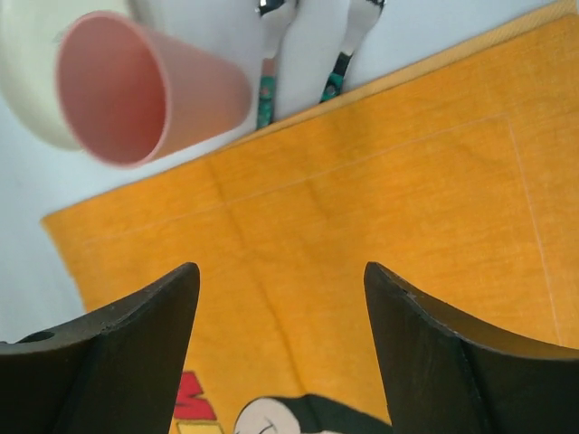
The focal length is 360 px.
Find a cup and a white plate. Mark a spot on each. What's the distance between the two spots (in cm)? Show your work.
Cup: pixel (143, 95), depth ≈ 26.0 cm
White plate: pixel (33, 24), depth ≈ 36.3 cm
Offset across the image ≈ 19.2 cm
Depth offset = 36.3 − 26.0 = 10.3 cm
Total distance = √(offset across the image² + depth offset²) = √(19.2² + 10.3²) = 21.8 cm
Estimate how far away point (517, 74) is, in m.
0.234
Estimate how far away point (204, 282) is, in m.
0.382
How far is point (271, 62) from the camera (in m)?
0.288
